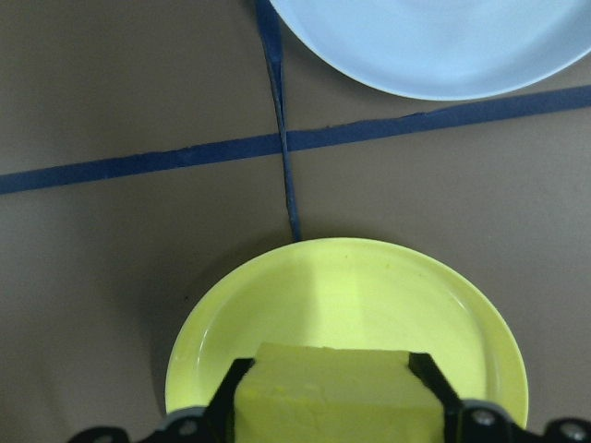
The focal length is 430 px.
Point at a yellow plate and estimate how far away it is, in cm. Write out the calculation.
Pixel: (335, 293)
Edge pixels: (185, 322), (510, 334)
Size in pixels = sqrt((510 - 185)^2 + (334 - 322)^2) = 325 px
True size: about 17.8 cm
Distance from the camera = focal length * true size / size in pixels = 430 * 17.8 / 325 = 23.6 cm
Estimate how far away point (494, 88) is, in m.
0.203
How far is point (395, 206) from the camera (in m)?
0.233
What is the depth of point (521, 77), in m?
0.202
